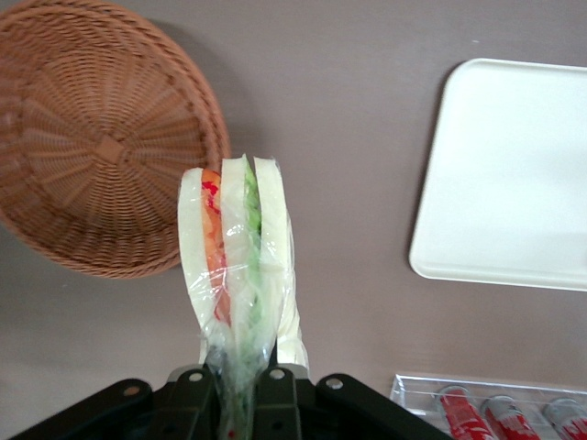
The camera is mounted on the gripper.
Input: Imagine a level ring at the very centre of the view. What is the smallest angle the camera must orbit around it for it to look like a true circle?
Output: 20°.
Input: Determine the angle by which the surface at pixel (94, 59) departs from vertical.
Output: 82°.
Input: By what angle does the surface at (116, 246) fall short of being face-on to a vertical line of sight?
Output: 58°.
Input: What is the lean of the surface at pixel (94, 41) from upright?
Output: 33°.
